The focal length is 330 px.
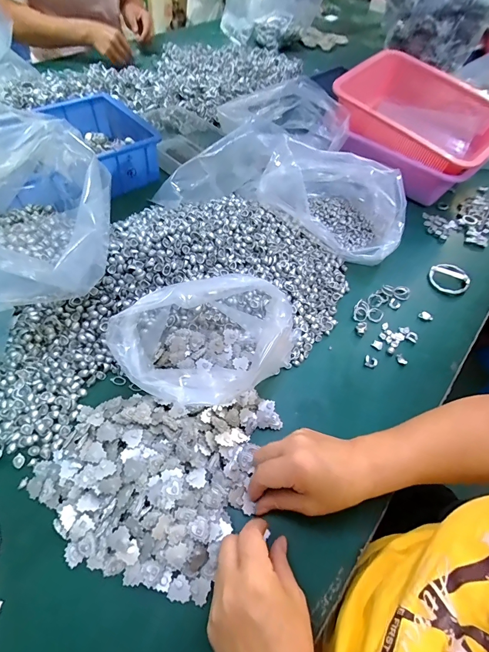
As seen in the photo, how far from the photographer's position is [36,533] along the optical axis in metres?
0.305

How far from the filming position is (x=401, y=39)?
2.249 feet

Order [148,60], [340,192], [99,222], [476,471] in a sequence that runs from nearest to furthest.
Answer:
[476,471] → [99,222] → [340,192] → [148,60]

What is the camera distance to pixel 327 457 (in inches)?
11.74

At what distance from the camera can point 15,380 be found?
374 mm

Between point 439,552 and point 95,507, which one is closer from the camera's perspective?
point 439,552

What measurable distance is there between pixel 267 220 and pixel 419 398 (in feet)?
1.061

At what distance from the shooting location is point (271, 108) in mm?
672

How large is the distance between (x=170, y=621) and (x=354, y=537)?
7.05 inches

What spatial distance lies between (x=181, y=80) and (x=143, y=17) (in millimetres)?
382

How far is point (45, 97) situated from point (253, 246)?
0.587 m

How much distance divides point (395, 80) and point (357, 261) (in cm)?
39.0

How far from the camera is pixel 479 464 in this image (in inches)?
12.12

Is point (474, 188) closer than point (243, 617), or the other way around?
point (243, 617)

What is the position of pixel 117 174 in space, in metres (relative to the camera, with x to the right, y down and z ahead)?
(-0.221, -0.264, 0.577)

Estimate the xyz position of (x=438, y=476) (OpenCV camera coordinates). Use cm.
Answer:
(18.1, 14.0, 31.0)

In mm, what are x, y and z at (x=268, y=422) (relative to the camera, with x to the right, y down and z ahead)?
(27, 109, 374)

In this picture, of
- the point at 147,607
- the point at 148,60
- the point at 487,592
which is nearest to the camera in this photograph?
the point at 487,592

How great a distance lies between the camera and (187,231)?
0.463 metres

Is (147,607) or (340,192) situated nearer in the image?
(147,607)

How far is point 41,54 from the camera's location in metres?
1.014

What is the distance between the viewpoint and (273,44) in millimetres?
1029
